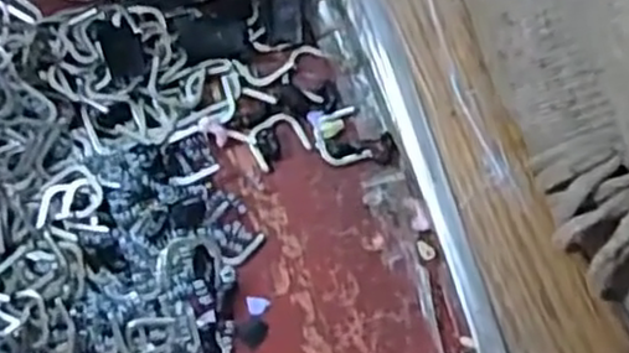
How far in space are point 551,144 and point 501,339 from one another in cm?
5.9

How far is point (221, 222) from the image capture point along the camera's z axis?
26.8cm

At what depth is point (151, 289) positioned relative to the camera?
256mm

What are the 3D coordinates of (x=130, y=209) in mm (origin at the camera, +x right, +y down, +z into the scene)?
(-58, 11, 261)

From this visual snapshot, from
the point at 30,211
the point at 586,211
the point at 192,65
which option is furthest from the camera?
the point at 192,65

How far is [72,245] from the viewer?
0.831 ft

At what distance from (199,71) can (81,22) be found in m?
0.044

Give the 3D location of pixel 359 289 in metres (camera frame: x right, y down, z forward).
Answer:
(0.014, 0.036, 0.267)

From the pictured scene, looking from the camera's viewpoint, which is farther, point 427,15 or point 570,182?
point 427,15

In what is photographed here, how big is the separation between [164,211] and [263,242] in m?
0.033

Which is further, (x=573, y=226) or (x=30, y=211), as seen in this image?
(x=30, y=211)

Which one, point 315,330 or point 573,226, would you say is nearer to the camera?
point 573,226

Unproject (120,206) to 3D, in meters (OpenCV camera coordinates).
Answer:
(-0.061, 0.009, 0.261)

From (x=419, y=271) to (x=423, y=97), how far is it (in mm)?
56

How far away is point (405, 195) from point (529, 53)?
5.8cm

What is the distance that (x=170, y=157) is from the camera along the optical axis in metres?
0.271

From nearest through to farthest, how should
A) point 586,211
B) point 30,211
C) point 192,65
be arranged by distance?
point 586,211 < point 30,211 < point 192,65

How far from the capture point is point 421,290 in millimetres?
267

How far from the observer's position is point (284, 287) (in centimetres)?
26.6

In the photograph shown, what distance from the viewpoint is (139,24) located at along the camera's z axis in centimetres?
28.4

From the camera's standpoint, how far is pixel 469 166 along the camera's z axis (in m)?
0.265

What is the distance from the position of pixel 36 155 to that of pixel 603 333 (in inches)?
7.20

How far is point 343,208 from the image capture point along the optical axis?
0.904 ft
